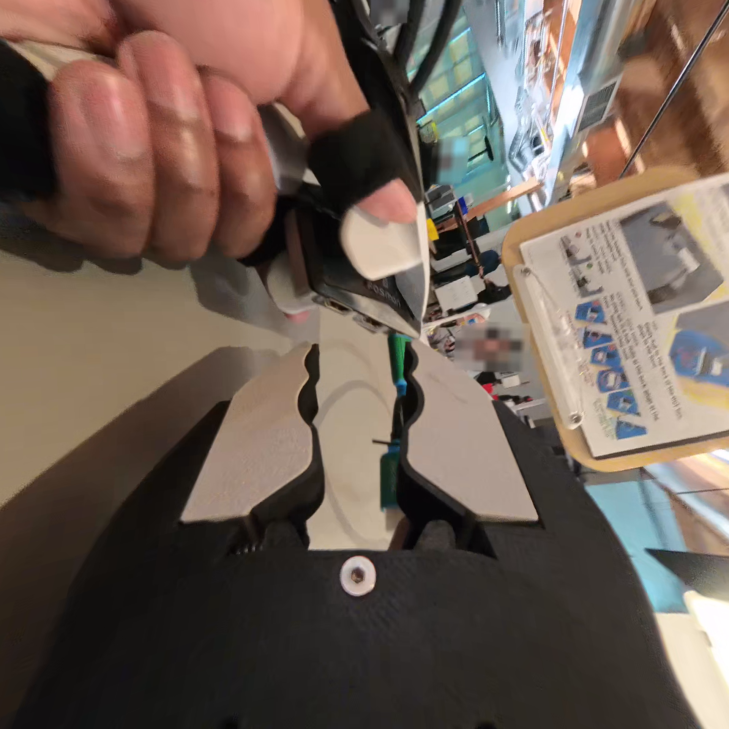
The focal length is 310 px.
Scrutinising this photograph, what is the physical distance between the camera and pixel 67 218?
0.074m

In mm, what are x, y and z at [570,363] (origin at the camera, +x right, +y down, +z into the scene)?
(259, -1, 385)

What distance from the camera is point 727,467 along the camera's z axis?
3.171 metres

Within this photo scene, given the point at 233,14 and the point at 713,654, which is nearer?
the point at 233,14

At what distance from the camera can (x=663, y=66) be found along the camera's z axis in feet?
10.557

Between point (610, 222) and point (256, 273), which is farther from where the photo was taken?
point (610, 222)

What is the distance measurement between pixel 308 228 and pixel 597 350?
0.403 m

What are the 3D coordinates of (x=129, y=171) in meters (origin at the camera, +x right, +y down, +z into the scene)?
(-0.054, -0.044, 0.070)

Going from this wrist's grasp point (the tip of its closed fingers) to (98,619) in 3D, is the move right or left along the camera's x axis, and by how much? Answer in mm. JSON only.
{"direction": "left", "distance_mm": 41}

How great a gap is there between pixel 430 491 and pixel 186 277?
0.137 meters

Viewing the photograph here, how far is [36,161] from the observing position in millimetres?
63

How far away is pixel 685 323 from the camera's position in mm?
355

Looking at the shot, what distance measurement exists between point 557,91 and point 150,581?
285.85 inches

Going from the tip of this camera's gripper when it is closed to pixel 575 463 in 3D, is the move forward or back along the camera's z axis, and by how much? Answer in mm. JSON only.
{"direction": "forward", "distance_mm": 1195}

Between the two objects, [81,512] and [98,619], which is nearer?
[98,619]

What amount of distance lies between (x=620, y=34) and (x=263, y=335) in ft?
14.431

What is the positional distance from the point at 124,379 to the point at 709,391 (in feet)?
1.754

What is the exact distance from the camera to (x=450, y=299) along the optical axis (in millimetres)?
2781

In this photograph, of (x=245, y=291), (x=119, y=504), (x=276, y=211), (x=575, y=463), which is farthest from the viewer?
(x=575, y=463)

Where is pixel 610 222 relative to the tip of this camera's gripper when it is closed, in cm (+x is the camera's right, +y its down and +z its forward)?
(30.2, -16.6, 23.0)

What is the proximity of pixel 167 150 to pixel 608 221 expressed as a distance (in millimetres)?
474

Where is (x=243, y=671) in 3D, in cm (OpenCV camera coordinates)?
(-1.6, 4.1, 4.1)

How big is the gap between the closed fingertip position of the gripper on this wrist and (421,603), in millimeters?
108

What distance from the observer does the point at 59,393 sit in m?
0.089

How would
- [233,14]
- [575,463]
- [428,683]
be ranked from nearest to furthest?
[428,683]
[233,14]
[575,463]

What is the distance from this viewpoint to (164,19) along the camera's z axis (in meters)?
0.072

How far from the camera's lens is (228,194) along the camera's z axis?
0.096 meters
